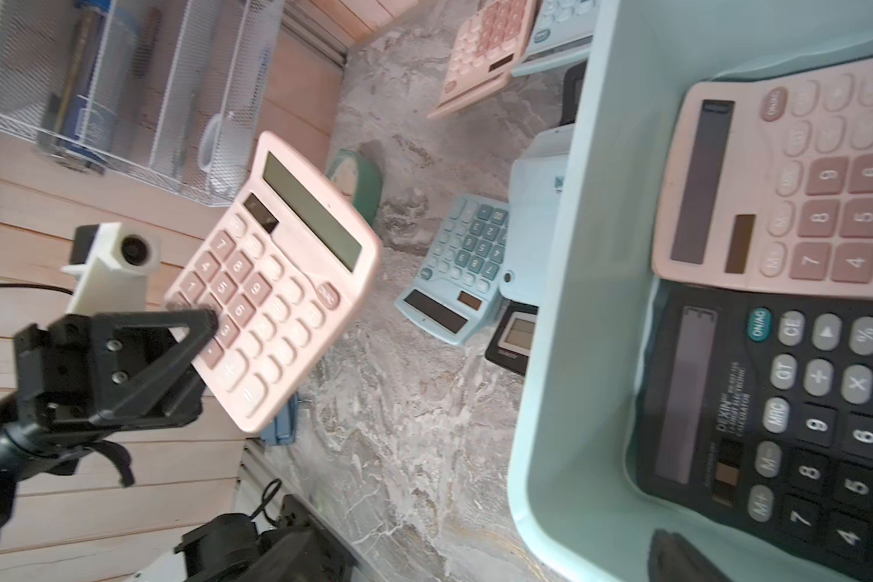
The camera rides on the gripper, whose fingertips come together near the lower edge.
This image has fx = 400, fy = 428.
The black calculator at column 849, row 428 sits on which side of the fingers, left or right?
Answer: Right
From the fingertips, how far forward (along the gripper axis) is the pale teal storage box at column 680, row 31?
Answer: 0.208 m
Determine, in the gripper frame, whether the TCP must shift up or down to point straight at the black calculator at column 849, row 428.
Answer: Down
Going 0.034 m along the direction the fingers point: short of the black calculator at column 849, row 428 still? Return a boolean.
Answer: True
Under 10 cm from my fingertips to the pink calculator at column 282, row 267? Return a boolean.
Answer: False
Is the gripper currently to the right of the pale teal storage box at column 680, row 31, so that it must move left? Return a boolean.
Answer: False
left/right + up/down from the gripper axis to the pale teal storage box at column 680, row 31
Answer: Right: 0.108 m and up: 0.128 m
